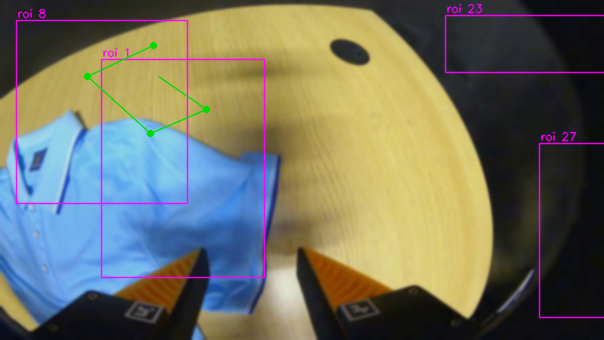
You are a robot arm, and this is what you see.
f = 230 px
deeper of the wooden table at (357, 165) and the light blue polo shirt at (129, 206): wooden table
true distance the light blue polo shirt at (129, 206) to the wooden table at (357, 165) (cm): 19.6
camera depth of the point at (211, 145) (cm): 17.0
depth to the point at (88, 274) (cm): 10.3
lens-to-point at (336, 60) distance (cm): 22.8
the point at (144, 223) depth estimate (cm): 13.5
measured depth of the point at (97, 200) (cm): 12.5
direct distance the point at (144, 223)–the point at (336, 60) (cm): 26.9
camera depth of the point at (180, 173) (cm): 15.6
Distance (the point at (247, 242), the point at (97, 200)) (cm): 13.5
